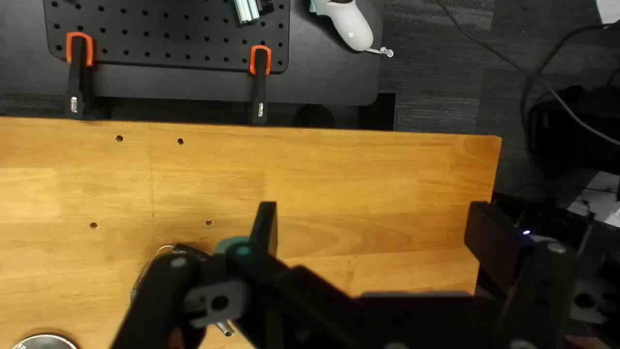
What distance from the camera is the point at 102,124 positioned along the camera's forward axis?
47.8 cm

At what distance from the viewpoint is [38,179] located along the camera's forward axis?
0.478 metres

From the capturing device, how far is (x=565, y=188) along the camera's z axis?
157.9 centimetres

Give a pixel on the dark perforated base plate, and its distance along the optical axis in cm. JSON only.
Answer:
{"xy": [169, 34], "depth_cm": 46.8}

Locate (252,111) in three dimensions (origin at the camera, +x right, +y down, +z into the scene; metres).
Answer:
(-0.084, -0.094, 0.513)

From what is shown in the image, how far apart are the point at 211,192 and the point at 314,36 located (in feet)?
0.908

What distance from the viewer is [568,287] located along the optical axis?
0.089 m

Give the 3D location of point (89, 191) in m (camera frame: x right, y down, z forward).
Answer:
(-0.309, 0.022, 0.497)

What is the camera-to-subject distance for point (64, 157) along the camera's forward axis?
47.8cm

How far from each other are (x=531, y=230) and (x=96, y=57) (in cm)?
150.3

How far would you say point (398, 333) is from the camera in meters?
0.072

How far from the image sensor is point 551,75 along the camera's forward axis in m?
1.456

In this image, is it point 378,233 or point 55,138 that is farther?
point 378,233

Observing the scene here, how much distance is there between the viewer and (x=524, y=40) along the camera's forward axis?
1396 mm

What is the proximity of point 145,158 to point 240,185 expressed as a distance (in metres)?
0.139

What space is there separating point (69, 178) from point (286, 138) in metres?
0.305

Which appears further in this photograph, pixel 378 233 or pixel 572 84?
pixel 572 84

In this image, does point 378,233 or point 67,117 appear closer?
point 67,117
